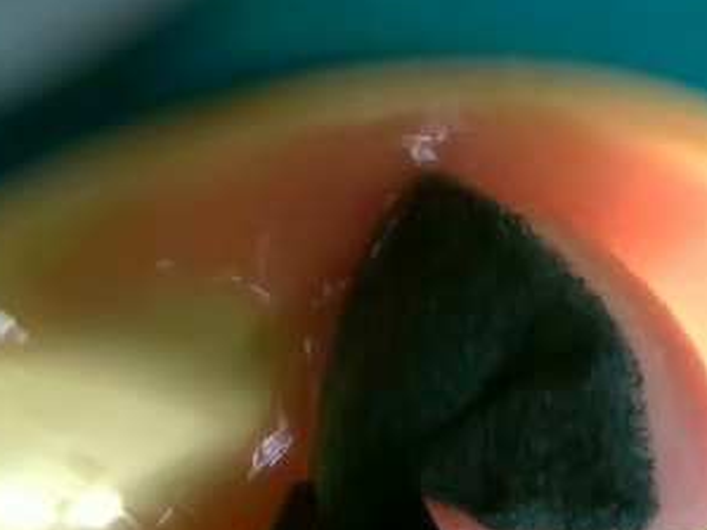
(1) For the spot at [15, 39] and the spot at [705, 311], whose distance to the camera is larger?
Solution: The spot at [705, 311] is the more distant one.
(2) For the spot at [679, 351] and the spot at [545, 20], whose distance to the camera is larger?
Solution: The spot at [679, 351] is the more distant one.
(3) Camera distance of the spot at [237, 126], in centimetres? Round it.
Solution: 9 cm, roughly.
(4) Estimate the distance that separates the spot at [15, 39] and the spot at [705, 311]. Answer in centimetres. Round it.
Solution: Approximately 10 cm.
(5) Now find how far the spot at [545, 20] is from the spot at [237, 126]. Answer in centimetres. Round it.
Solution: Estimated: 4 cm.
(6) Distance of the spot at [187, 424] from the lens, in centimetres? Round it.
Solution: 10 cm or so.
